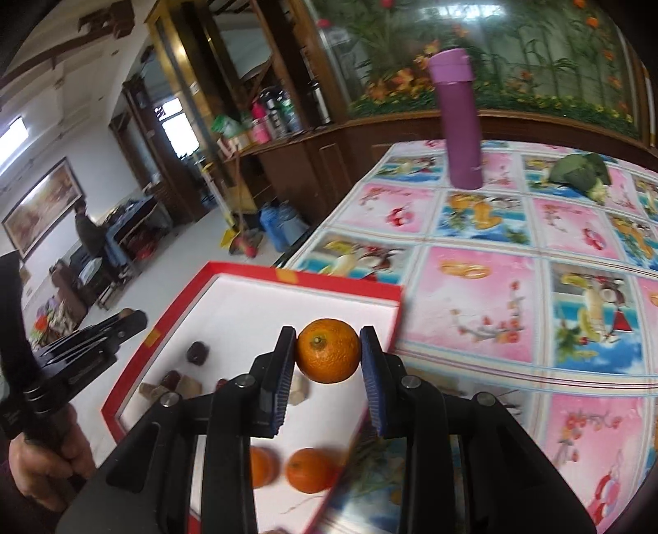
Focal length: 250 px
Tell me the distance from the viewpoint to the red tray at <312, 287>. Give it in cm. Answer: 26.2
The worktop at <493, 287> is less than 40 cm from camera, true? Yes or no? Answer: yes
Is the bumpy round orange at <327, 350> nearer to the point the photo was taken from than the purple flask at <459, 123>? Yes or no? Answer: yes
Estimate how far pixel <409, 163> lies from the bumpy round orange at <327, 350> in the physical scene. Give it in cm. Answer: 47.8
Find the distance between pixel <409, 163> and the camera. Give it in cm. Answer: 47.0
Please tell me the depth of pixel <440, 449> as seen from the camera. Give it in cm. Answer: 4.7
